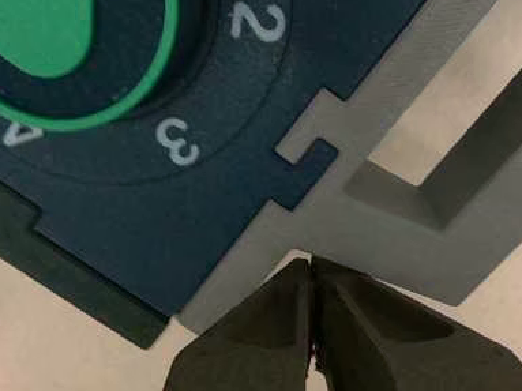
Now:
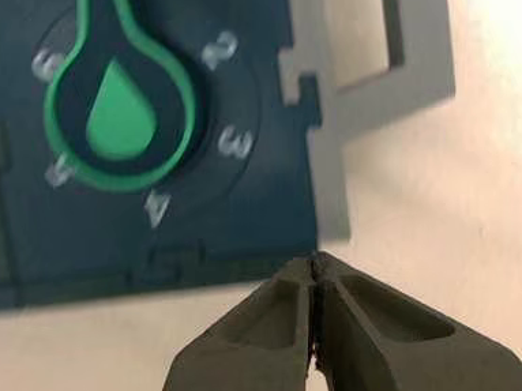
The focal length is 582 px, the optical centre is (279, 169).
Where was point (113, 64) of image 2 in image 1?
moved
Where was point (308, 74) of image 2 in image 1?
moved
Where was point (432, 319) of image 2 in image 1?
on the gripper
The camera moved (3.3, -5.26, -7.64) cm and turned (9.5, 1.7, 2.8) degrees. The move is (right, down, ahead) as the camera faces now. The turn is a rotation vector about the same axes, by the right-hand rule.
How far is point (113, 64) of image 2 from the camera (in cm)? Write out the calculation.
Match in image 1: it moved, so can't triangulate
Depth by eye: about 16.0 cm
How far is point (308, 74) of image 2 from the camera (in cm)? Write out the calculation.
Match in image 1: it moved, so can't triangulate
Depth by eye: about 17.8 cm
